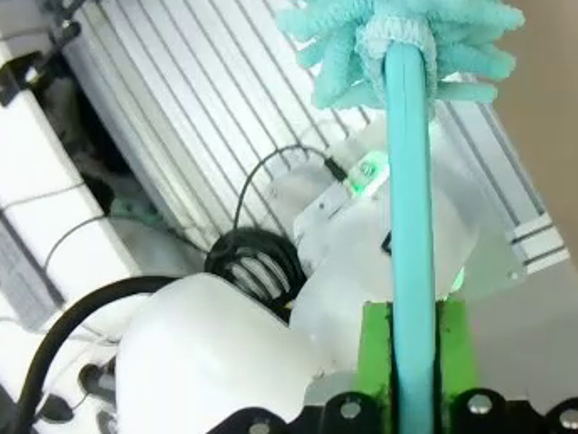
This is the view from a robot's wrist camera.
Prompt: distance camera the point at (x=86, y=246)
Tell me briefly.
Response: The distance between the lens and the point at (x=86, y=246) is 31.2 inches.

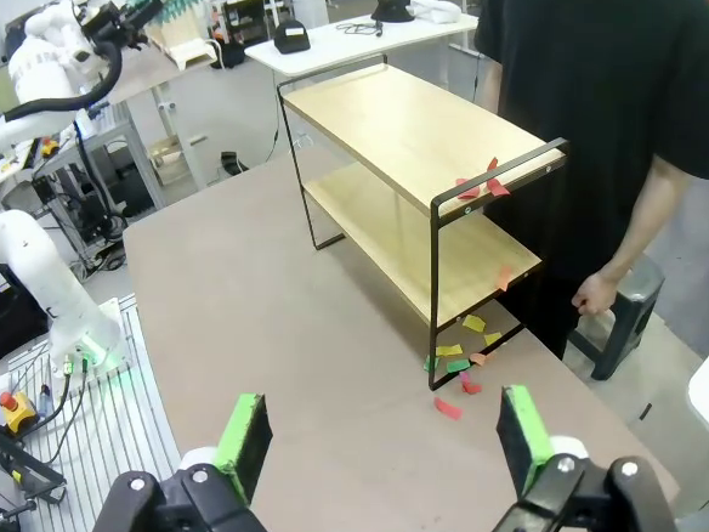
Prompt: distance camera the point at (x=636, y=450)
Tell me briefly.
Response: The distance between the lens and the point at (x=636, y=450) is 20.6 inches.

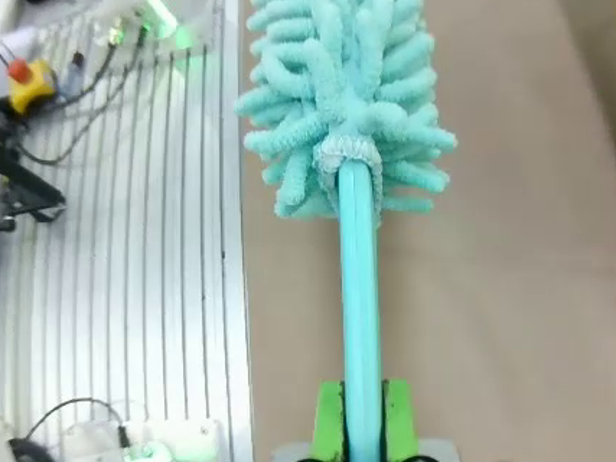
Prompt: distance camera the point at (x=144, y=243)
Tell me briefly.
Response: The distance between the lens and the point at (x=144, y=243) is 28.8 inches.

